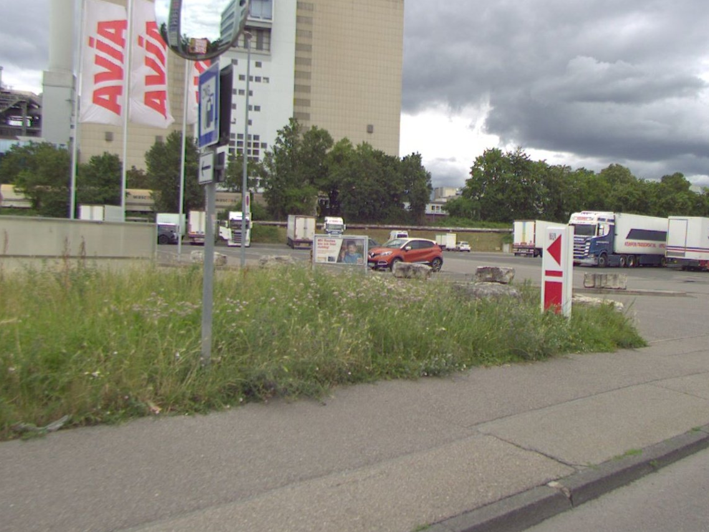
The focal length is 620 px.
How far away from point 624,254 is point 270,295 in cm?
4395

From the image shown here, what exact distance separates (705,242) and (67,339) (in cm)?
4871

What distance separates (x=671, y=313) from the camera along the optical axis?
13.1 metres

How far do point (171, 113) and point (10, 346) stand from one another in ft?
74.3

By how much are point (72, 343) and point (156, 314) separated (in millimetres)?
745

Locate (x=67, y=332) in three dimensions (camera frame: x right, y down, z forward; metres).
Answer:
(-2.23, 0.50, 4.95)

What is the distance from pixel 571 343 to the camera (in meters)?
7.51

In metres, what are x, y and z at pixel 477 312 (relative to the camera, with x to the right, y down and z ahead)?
(1.34, 0.48, 6.67)

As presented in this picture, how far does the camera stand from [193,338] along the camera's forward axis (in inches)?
213

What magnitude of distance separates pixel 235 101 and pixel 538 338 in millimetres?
4129

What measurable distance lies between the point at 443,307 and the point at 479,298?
1.83ft

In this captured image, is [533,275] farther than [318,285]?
Yes

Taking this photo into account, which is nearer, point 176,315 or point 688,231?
point 176,315

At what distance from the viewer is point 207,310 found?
6.04 meters

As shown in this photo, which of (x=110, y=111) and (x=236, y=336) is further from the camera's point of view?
(x=110, y=111)

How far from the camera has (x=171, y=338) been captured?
17.9 feet

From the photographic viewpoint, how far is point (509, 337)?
6.93 m

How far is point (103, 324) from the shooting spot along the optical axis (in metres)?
5.09

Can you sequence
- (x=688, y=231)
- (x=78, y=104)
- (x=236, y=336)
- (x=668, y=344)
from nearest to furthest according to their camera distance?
(x=236, y=336)
(x=668, y=344)
(x=78, y=104)
(x=688, y=231)

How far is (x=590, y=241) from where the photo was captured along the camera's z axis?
43.1m

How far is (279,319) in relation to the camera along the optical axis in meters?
6.13

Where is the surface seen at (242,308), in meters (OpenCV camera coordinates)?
(-1.11, 0.41, 6.27)

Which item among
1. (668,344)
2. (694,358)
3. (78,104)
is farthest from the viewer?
(78,104)
